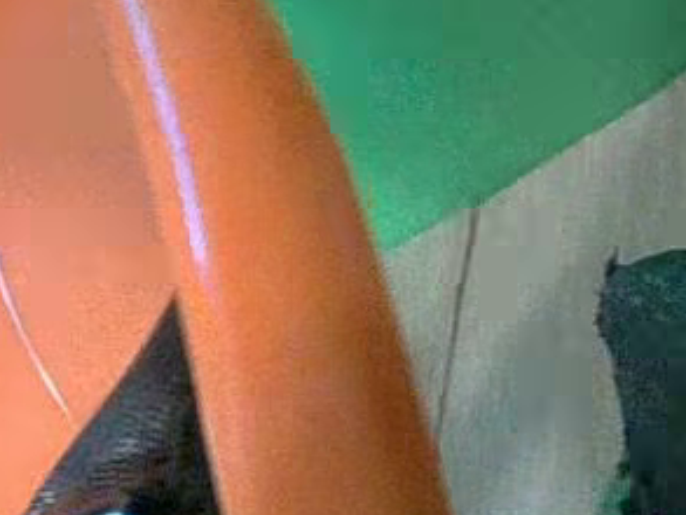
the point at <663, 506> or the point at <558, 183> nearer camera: point at <663, 506>
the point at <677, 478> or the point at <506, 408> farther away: point at <506, 408>
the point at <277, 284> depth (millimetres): 61
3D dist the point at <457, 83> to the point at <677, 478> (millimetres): 320
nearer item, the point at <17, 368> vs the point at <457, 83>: point at <17, 368>
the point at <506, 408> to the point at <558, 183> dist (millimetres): 102
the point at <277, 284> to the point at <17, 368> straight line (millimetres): 126
